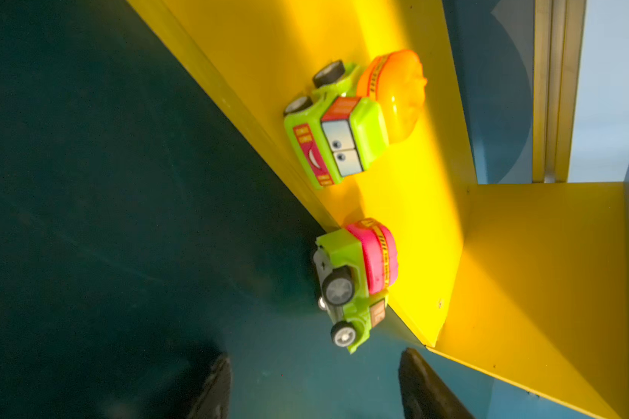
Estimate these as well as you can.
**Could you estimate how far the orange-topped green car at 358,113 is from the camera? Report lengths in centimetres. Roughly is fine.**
Around 8 cm.

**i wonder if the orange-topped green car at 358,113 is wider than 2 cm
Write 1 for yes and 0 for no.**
1

